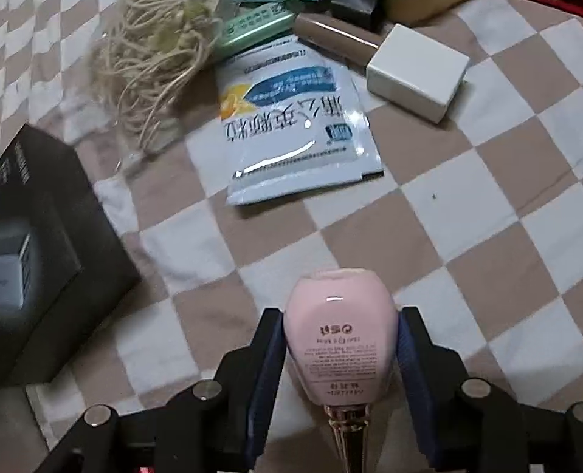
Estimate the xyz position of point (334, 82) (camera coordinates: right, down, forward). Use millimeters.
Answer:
(19, -73, 165)

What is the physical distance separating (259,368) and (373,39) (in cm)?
14.9

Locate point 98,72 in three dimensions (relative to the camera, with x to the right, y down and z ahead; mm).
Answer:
(-128, -103, 201)

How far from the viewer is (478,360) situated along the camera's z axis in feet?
0.432

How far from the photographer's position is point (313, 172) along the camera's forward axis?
161 millimetres

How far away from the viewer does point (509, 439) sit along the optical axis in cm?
5.7

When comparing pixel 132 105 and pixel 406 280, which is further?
pixel 132 105

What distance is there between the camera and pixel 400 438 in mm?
133

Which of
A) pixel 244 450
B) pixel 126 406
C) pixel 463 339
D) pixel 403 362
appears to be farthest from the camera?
pixel 126 406

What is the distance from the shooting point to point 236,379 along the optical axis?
8.8 centimetres

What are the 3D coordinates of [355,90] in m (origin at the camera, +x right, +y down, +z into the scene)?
(0.029, -0.069, 0.163)

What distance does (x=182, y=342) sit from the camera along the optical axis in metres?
0.161

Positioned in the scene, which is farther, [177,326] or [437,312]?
[177,326]

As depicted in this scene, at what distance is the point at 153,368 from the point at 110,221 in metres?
0.077

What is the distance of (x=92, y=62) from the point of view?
0.205 metres

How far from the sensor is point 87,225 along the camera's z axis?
159 millimetres

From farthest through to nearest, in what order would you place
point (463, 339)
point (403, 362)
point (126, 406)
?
point (126, 406)
point (463, 339)
point (403, 362)

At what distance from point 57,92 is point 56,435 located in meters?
0.221

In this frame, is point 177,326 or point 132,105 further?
point 132,105

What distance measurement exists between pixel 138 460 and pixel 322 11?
0.662ft

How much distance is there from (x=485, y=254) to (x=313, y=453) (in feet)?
0.365

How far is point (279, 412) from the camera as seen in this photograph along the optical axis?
146 mm

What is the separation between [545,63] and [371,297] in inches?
6.11
